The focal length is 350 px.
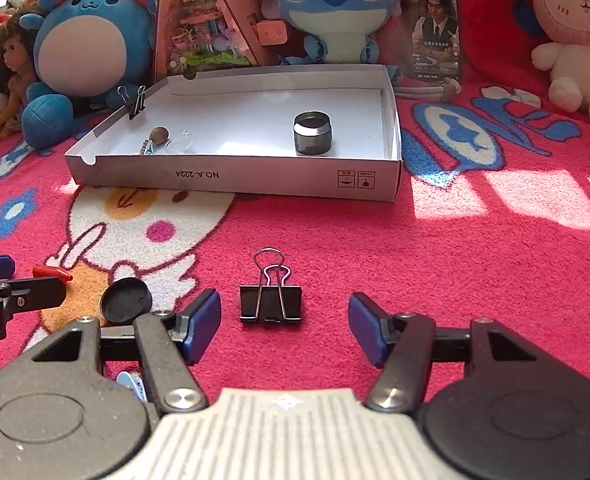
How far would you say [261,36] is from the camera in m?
0.420

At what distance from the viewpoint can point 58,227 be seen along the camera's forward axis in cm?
26.2

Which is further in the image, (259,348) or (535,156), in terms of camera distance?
(535,156)

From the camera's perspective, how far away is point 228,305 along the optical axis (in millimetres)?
200

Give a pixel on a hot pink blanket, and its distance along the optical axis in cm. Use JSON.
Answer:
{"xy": [458, 288], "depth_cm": 19.1}

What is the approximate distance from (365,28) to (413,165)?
0.219 metres

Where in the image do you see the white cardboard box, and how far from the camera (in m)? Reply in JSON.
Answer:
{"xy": [244, 181], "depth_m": 0.262}

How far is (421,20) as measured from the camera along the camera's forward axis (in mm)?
409

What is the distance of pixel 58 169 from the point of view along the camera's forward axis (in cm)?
33.3

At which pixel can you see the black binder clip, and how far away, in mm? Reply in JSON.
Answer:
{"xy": [271, 305], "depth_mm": 192}

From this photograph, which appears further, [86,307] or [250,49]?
[250,49]

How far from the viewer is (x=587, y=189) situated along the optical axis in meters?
0.237

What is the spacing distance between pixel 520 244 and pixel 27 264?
37.1 cm

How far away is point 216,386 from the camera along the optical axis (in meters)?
0.164

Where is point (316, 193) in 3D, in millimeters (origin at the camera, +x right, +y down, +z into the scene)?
(15, -34, 258)

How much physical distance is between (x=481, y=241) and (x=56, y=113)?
1.621 feet

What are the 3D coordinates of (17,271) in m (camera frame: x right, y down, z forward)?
(-0.226, 0.031, 0.225)

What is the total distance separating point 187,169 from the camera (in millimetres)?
262

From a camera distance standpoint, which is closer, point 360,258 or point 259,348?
point 259,348

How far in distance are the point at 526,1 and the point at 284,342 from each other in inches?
22.81
